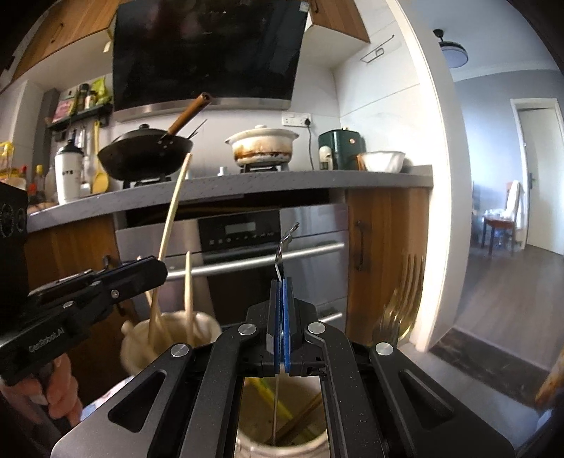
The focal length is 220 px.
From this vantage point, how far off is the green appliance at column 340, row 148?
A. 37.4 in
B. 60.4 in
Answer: A
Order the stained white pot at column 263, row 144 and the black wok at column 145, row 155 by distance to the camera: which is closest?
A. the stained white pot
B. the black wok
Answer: B
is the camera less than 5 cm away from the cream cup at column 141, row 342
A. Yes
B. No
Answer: B
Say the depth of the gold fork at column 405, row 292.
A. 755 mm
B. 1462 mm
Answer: A
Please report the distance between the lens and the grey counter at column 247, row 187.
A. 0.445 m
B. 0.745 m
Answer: A
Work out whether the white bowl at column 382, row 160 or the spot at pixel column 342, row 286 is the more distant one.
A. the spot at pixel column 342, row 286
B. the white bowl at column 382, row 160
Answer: B
